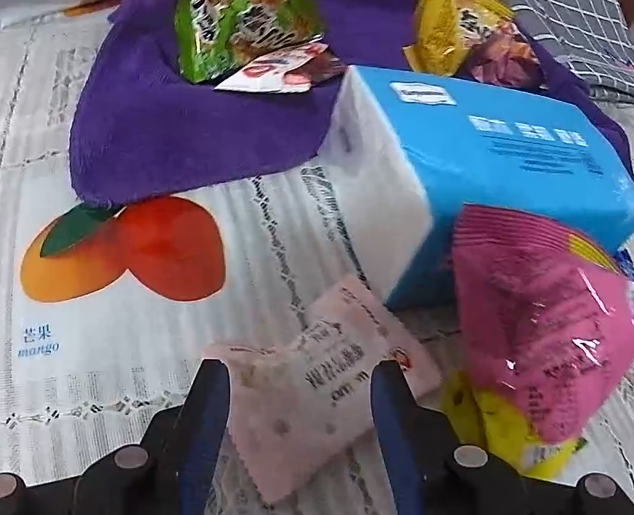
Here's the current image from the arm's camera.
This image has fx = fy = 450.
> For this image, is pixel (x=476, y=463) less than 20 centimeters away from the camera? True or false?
True
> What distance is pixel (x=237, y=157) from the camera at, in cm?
About 19 centimeters
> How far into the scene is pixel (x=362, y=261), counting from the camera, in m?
About 0.19 meters
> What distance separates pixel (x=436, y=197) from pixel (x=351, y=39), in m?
About 0.22 meters
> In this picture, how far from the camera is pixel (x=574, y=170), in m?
About 0.17 meters
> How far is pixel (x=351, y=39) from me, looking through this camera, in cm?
About 30 centimeters
